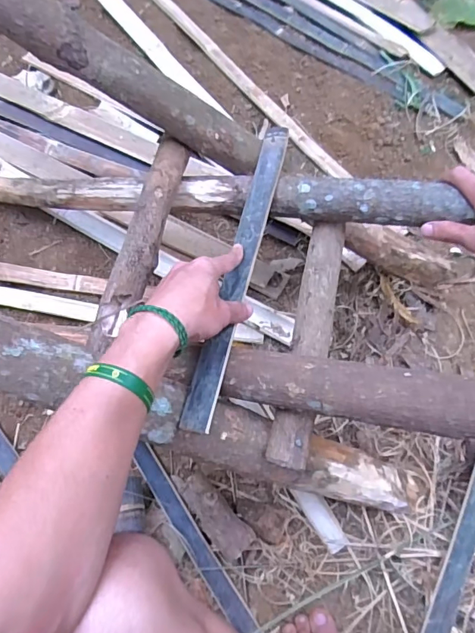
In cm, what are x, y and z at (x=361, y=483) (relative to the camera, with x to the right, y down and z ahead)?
(15.1, 20.3, 56.3)

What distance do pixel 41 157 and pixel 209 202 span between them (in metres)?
0.47

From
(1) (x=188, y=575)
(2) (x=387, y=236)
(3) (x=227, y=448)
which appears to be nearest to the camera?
(3) (x=227, y=448)

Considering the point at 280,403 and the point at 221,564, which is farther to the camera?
the point at 221,564

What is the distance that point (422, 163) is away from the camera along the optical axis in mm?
886

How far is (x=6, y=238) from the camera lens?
0.87 metres

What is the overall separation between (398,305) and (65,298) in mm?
550

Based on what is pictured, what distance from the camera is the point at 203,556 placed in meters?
0.62

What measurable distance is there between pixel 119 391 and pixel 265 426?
0.22 meters

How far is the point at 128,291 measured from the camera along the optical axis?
0.53m

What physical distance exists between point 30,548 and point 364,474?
1.360 ft

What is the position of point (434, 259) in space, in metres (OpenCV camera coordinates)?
(0.312, -0.090, 0.735)

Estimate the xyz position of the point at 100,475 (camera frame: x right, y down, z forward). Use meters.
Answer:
(-0.089, 0.103, 0.301)

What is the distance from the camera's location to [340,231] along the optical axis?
59.8cm

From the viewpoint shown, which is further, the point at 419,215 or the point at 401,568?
the point at 401,568

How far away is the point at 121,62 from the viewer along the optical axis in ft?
1.76

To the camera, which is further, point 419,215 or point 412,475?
point 412,475

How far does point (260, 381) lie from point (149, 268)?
0.19 meters

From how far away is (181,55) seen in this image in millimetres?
1037

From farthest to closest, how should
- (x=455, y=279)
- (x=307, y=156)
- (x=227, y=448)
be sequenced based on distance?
(x=307, y=156) → (x=455, y=279) → (x=227, y=448)

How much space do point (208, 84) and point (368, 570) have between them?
3.127 ft

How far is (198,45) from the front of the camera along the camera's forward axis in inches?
40.77

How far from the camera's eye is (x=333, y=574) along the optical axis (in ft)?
2.00
